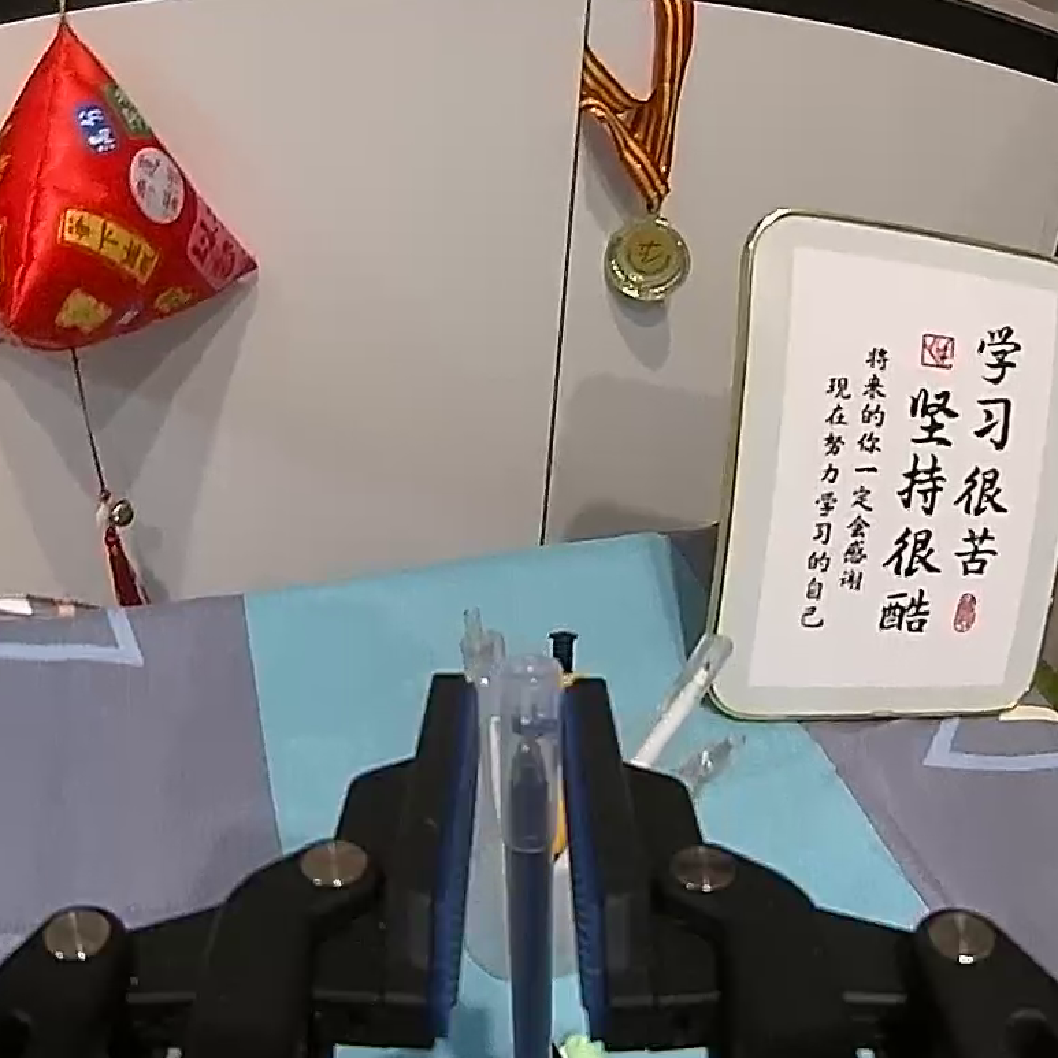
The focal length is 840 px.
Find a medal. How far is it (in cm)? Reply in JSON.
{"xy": [649, 262], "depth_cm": 61.3}
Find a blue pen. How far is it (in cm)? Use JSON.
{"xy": [527, 773], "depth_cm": 10.9}
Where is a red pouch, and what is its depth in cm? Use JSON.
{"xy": [95, 237], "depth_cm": 38.2}
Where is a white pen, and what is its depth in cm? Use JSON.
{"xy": [711, 657], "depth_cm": 25.2}
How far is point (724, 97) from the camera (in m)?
0.565
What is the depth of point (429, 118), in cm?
52.2
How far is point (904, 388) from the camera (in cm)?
36.6
